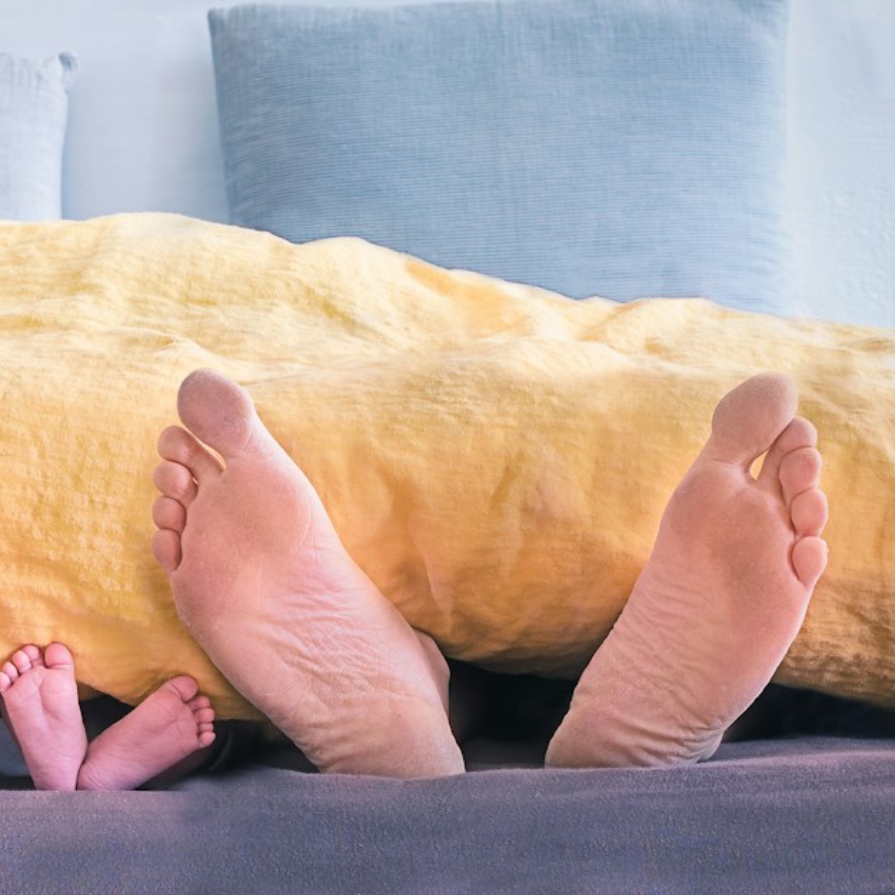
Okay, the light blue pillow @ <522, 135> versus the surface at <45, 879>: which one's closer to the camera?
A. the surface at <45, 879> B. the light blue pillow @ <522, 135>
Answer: A
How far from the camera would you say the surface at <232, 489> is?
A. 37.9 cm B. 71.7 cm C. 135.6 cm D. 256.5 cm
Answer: C
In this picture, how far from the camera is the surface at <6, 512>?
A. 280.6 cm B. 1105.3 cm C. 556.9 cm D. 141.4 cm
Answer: D
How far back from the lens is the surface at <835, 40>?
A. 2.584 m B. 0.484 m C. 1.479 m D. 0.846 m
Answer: A
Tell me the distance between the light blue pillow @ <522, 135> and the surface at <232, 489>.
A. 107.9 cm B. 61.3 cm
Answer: A
